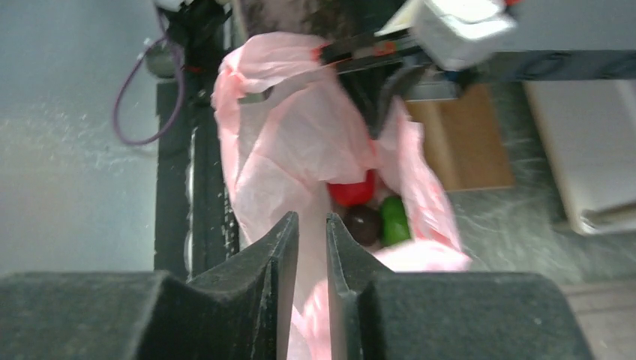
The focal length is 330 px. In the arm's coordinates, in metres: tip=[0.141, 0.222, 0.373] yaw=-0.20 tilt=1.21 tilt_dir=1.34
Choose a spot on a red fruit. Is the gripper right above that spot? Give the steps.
Red fruit: at (352, 194)
Spot straight below the gripper: (303, 270)
Offset right in the image ~ 0.068 m
Offset up in the image ~ 0.103 m
Image right, in the arm's axes = (cos(yaw), sin(yaw)) = (cos(-0.20), sin(-0.20)) = (0.980, -0.199)
Image up, in the arm's axes = (-sin(yaw), cos(yaw)) = (0.199, 0.980)
Move = offset right * image right + offset up * image up = 0.068 * (0.980, -0.199) + 0.103 * (0.199, 0.980) = (0.087, 0.087) m
Goal = tip + move = (0.141, 0.222) + (0.087, 0.087) = (0.228, 0.309) m
Length of the move = sqrt(0.087**2 + 0.087**2) = 0.123 m
Lined up (within 0.02 m)? 0.123 >= 0.02, so no
